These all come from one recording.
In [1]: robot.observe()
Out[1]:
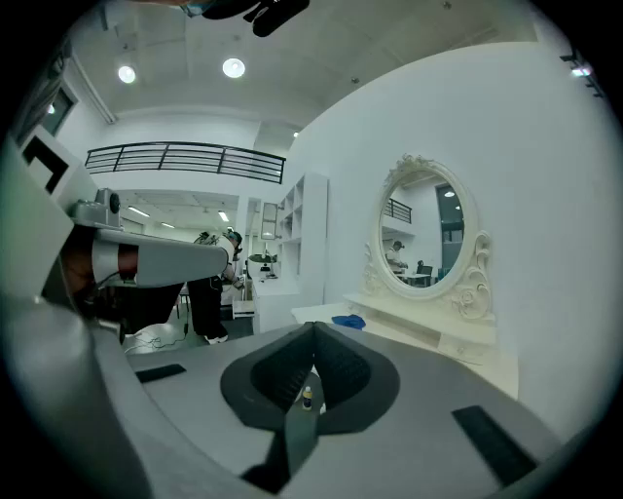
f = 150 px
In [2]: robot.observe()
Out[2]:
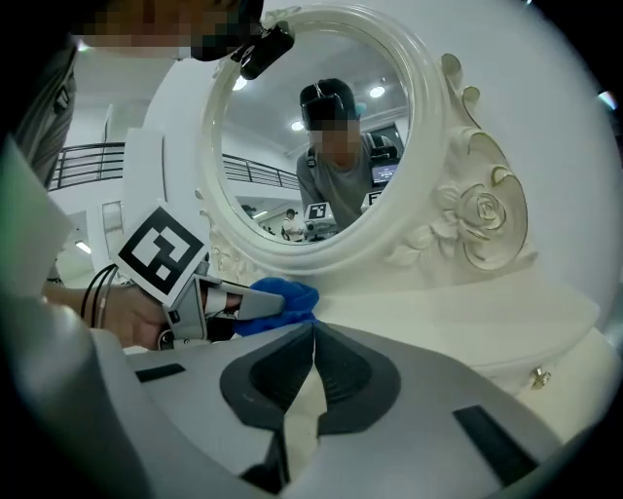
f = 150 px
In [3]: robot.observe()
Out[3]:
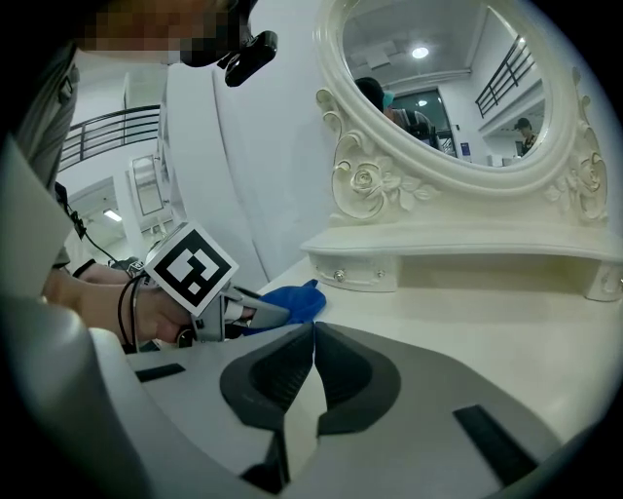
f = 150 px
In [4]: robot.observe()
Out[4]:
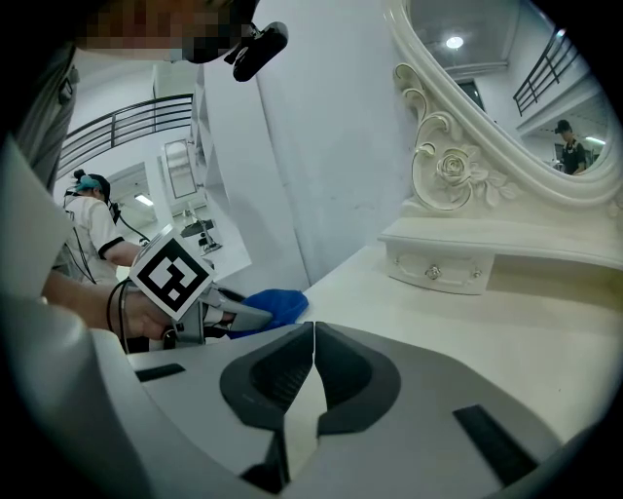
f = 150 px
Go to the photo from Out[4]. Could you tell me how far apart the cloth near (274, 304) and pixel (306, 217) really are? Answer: 0.44 m
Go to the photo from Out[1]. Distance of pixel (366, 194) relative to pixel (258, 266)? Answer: 1.96 m
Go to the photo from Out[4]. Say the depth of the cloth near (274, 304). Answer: 0.23 m
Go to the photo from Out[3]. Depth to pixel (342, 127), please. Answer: 0.25 m
